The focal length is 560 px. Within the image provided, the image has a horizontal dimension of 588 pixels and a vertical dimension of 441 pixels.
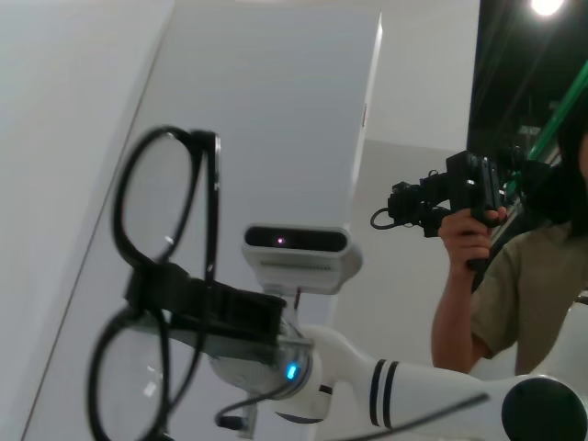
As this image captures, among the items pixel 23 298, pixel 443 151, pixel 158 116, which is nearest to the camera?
pixel 23 298

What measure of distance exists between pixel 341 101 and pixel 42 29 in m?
0.482

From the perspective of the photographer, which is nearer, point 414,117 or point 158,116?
point 158,116

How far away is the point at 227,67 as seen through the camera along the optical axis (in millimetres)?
1022

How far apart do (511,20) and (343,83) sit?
447.2 cm

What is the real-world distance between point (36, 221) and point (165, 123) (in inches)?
12.20

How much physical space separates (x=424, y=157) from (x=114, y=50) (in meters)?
1.623

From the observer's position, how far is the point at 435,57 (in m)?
2.528

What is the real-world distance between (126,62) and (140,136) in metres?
0.124

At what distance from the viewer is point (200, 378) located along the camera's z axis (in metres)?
0.789

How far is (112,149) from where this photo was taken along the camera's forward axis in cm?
92.8

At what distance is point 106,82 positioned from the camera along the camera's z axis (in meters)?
0.885

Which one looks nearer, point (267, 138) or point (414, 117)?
point (267, 138)

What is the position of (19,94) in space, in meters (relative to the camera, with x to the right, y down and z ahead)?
(-0.325, -0.157, 0.687)

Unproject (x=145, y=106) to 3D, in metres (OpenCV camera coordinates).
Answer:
(-0.251, -0.207, 0.993)

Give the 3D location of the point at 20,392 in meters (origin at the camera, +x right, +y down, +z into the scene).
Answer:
(-0.356, 0.227, 0.754)

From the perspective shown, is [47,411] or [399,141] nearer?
[47,411]

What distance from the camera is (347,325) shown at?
1.804 meters

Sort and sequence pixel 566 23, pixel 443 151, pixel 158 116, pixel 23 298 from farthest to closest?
1. pixel 566 23
2. pixel 443 151
3. pixel 158 116
4. pixel 23 298

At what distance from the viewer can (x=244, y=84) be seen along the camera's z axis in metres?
1.005

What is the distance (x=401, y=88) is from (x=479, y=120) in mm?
3759

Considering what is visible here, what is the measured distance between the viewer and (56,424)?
2.520 ft

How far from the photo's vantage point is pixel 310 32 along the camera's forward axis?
1049 mm
